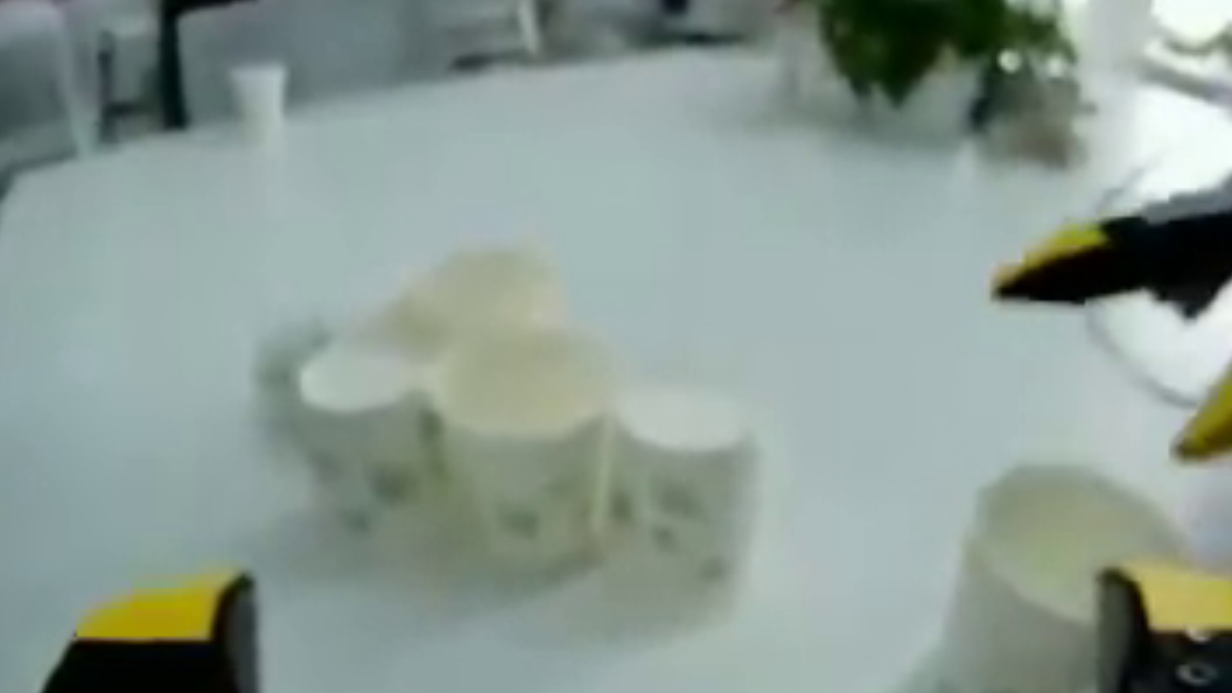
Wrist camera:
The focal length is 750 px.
[INFO] length (the paper cup at (523, 400)): 4 inches
[INFO] the paper cup at (523, 400) depth (from camera): 11 inches
